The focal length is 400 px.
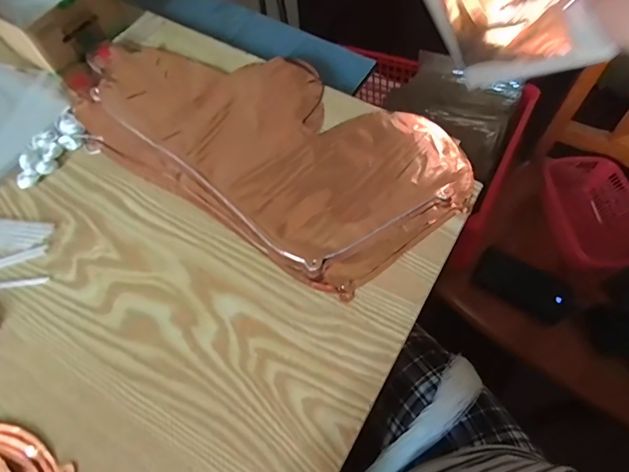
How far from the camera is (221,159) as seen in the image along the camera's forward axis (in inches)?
17.61

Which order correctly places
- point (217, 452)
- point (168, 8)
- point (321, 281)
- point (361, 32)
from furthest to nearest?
point (361, 32), point (168, 8), point (321, 281), point (217, 452)

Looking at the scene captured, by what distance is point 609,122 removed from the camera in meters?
0.748

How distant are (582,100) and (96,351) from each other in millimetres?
876

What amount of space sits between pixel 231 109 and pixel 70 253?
0.754 feet

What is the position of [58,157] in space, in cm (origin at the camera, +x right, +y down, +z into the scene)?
(-28.9, -8.9, 47.0)

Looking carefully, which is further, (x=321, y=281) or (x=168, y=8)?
(x=168, y=8)

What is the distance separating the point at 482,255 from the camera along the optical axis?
0.705m

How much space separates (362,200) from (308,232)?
0.066m

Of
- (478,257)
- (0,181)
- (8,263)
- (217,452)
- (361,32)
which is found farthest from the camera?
(361,32)

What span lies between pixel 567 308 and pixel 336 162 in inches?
20.17

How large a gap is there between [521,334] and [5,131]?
31.71 inches

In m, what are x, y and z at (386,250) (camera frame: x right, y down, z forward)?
(0.071, 0.014, 0.390)

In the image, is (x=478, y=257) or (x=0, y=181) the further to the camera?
(x=478, y=257)

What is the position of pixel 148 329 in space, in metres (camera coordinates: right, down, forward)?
(-0.152, 0.086, 0.376)

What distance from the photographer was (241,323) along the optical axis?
0.371 m

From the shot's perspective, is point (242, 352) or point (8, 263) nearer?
point (242, 352)

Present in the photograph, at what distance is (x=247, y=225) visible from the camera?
0.413 metres

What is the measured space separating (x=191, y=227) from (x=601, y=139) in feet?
2.607

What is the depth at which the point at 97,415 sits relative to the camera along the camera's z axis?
348 mm

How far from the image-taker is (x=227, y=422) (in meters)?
0.336

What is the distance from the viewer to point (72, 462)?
333 mm

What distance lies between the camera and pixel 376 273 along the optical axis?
0.381m
